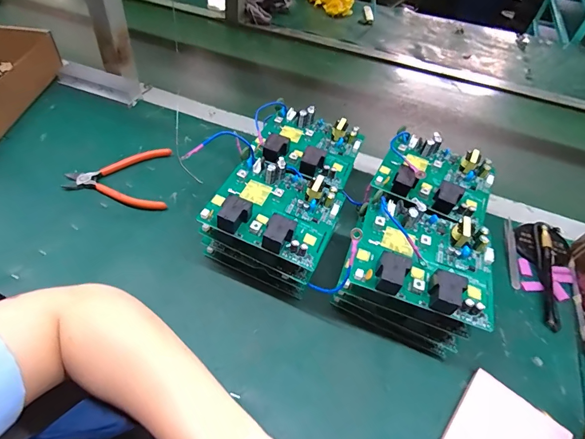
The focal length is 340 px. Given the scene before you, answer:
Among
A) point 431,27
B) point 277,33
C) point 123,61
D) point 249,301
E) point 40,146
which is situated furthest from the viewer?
point 431,27

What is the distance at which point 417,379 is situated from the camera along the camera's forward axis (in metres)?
0.35

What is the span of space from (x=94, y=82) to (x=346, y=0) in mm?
793

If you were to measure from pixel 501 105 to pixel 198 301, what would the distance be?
75.0cm

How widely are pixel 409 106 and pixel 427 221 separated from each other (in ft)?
1.39

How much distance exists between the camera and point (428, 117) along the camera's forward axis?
70.2cm

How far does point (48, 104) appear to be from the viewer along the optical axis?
565 millimetres

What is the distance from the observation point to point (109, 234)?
1.366ft

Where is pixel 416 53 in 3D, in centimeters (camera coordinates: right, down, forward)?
(32.3, -43.7, 92.7)

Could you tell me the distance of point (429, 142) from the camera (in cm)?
45.0

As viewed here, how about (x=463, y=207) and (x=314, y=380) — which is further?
(x=463, y=207)

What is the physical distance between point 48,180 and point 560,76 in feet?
3.78

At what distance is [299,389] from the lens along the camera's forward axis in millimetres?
347

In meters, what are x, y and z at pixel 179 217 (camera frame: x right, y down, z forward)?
(-0.150, -0.003, 0.447)

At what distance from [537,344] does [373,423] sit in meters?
0.21

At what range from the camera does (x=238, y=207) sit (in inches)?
13.36

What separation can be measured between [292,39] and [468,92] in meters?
0.44

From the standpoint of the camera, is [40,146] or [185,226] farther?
[40,146]

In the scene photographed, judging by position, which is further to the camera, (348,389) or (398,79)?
(398,79)

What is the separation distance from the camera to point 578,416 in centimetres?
33.9

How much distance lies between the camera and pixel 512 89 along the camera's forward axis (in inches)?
32.26

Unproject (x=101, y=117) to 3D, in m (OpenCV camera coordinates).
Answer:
(-0.318, -0.168, 0.553)

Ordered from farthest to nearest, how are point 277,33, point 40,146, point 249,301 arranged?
point 277,33 > point 40,146 > point 249,301
